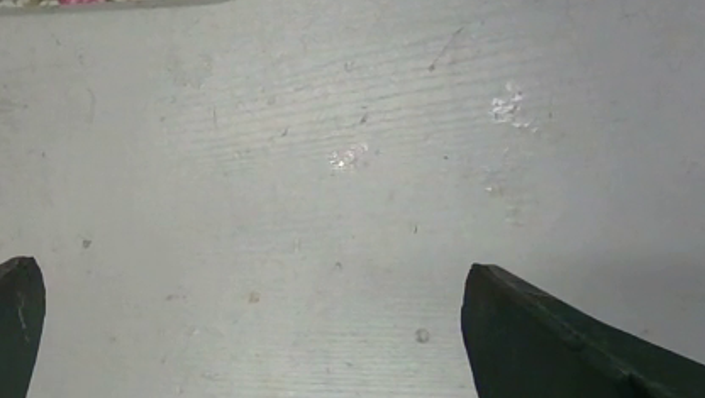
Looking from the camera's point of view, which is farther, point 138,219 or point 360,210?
point 138,219

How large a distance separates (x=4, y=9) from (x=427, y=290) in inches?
10.23

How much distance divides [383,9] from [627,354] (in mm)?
242

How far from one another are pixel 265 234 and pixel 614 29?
0.169m

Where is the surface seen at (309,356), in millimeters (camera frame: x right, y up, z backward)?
(-20, -71, -335)

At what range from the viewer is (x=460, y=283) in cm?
31.7

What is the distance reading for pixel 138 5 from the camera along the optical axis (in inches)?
13.67

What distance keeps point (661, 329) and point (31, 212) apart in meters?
0.298

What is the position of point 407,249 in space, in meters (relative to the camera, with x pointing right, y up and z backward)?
(0.023, -0.022, -0.322)

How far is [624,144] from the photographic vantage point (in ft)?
0.981

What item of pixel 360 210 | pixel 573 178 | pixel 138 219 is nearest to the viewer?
pixel 573 178

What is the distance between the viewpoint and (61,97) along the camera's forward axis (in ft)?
1.183

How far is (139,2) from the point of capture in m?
0.347

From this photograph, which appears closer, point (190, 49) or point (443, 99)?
point (443, 99)

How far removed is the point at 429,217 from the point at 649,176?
86mm

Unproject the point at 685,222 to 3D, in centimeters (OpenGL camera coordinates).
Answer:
(12.5, -0.9, -29.5)

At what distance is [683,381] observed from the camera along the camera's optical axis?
0.090 metres

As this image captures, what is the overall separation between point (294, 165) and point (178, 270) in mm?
78

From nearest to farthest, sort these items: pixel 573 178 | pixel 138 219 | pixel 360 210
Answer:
1. pixel 573 178
2. pixel 360 210
3. pixel 138 219

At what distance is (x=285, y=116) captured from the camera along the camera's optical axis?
13.07 inches

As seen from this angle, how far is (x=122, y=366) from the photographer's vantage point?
0.360m

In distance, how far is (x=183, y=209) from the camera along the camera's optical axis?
347 mm
